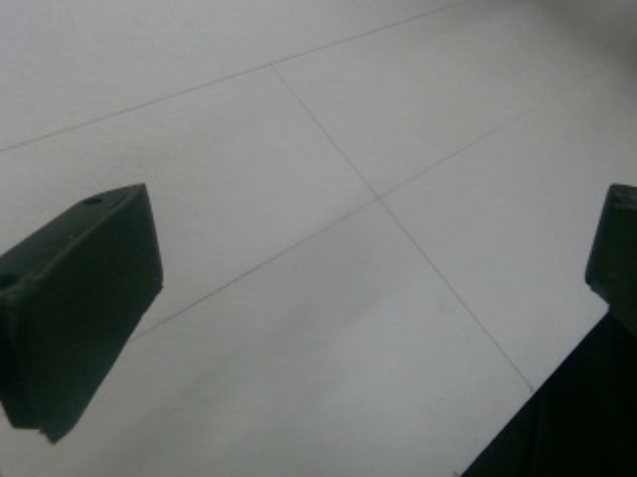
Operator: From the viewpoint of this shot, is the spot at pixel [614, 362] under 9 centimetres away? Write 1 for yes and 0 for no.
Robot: 0
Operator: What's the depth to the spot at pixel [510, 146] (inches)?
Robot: about 9 inches
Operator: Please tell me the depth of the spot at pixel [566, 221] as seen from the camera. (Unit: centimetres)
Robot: about 22 centimetres
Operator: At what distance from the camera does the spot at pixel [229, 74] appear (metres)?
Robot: about 0.22 metres
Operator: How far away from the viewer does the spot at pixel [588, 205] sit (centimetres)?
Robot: about 23 centimetres
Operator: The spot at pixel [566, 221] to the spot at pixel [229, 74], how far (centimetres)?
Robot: about 19 centimetres
